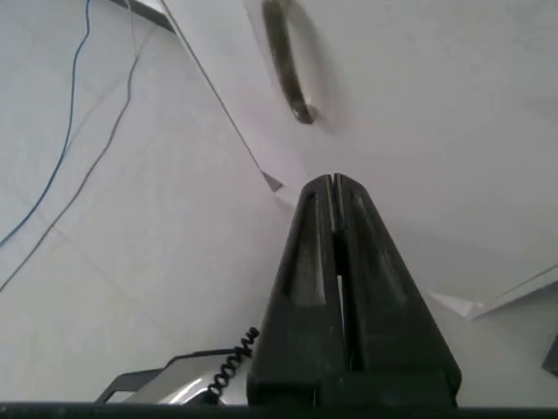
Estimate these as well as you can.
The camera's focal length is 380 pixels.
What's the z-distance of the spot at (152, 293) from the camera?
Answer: 1.014 m
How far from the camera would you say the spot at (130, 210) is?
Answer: 1.141 m
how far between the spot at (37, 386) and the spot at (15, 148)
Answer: 0.797 m
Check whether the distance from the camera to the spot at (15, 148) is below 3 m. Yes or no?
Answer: yes
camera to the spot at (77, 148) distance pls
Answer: 1.300 m
